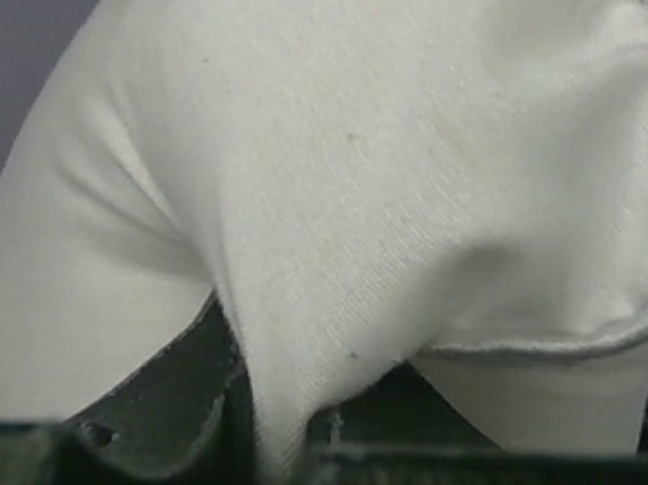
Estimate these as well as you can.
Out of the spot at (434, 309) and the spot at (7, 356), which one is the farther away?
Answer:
The spot at (7, 356)
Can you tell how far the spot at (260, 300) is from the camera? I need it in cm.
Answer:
8.3 cm
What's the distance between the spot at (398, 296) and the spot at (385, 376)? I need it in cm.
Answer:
1.6 cm
